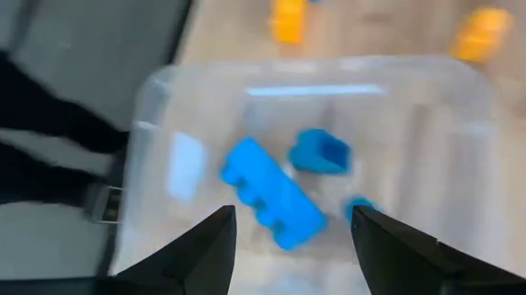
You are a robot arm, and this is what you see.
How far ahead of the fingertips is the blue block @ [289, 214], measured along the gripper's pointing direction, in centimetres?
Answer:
18.2 centimetres
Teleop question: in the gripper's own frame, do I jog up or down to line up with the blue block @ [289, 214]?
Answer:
Down
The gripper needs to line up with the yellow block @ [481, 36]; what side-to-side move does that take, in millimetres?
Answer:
Right by 215 millimetres
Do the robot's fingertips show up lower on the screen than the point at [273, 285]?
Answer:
No
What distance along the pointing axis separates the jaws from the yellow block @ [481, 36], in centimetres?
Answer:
24.9 centimetres
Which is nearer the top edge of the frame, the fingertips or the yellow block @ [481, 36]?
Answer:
The yellow block @ [481, 36]
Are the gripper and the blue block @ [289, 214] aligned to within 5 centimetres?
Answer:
No
